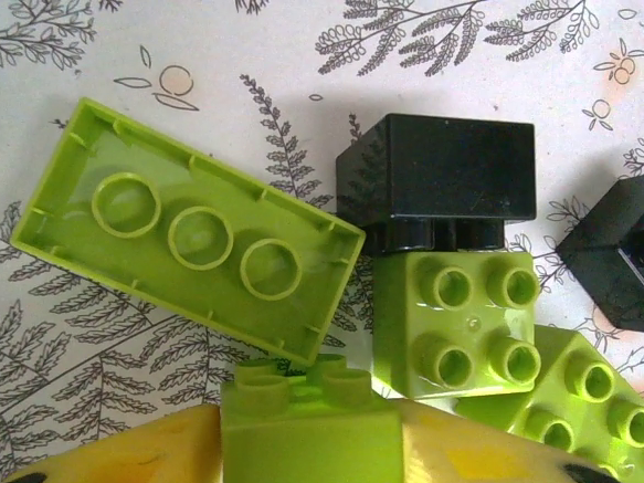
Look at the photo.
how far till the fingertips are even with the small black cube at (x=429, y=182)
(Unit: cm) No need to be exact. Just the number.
1
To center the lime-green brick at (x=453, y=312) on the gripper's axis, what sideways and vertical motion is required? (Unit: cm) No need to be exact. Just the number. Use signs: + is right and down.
3, -2
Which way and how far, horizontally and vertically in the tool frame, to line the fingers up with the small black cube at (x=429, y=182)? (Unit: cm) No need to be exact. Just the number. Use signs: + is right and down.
2, -5
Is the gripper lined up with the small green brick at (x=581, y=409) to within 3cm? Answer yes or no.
No
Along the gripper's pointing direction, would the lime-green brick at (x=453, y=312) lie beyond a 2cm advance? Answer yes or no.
No
